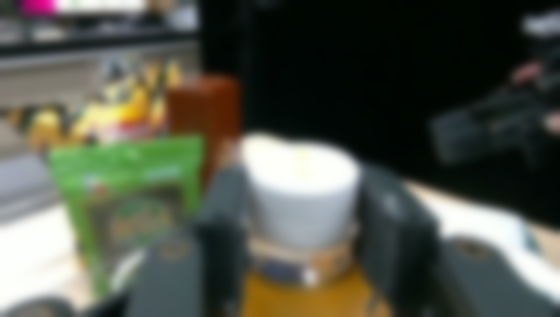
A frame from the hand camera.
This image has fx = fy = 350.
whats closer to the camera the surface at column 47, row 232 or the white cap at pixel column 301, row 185 white cap at pixel column 301, row 185
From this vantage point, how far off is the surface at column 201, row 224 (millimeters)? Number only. 71
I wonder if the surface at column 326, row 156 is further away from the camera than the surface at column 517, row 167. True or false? false
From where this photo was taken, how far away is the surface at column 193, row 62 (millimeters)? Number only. 1752
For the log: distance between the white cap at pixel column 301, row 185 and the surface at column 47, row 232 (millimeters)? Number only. 463
